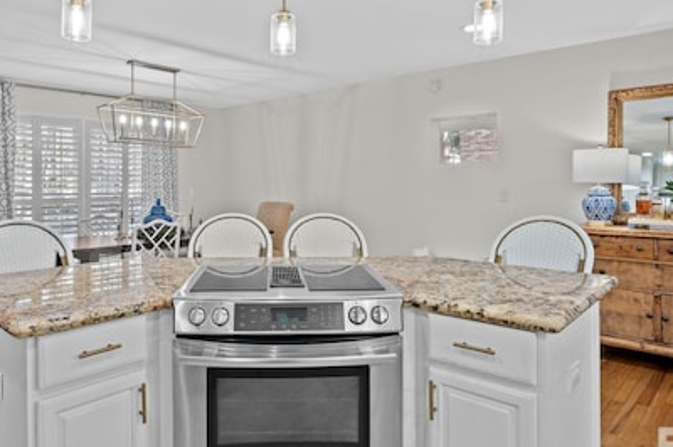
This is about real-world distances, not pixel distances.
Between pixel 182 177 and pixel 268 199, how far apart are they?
1289 millimetres

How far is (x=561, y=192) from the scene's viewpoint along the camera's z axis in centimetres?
460

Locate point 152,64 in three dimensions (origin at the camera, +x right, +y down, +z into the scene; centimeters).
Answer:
(-177, -153, 459)

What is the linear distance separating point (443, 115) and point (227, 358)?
13.8 ft

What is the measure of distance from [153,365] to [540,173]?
3.97m

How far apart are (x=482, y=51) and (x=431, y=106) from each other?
89 centimetres

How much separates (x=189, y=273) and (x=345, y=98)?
4341mm

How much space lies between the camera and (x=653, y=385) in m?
3.56

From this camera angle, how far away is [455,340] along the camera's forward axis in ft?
5.55

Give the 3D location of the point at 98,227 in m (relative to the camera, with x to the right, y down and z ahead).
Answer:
(-2.98, 0.05, 6.08)

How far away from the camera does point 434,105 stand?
5302 millimetres

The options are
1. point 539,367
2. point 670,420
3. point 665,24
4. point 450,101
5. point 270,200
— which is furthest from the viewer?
point 270,200

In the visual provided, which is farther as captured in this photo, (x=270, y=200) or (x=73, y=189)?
(x=270, y=200)

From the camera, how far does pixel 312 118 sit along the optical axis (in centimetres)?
635

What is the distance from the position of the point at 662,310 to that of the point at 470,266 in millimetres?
2167

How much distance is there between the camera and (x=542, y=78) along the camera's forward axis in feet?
15.1

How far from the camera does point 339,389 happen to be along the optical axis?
5.53ft

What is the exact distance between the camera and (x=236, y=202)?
7.42 m

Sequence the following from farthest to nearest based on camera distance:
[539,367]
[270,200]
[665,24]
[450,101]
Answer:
[270,200]
[450,101]
[665,24]
[539,367]

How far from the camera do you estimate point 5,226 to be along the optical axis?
7.73 feet

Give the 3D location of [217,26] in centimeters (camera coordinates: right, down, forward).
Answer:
(-87, -145, 353)

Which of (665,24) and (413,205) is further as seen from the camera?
(413,205)
